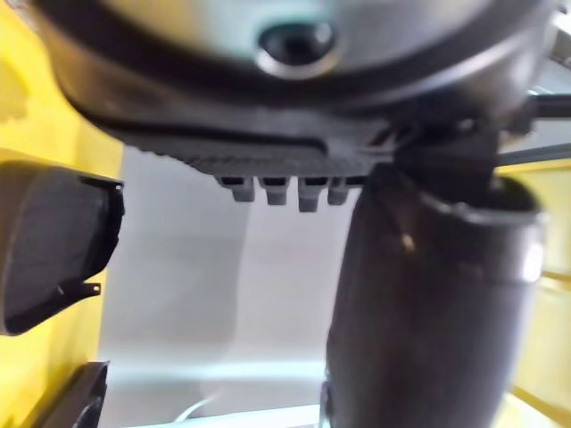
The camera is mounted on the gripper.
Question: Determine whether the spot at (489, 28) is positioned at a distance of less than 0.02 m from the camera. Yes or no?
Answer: No

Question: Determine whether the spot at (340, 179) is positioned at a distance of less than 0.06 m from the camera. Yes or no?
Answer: No

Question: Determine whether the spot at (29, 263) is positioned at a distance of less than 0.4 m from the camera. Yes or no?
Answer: Yes

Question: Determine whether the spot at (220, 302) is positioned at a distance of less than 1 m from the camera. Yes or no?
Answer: Yes

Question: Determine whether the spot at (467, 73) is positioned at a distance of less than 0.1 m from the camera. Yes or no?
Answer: Yes

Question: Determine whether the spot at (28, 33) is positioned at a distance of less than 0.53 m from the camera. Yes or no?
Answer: Yes

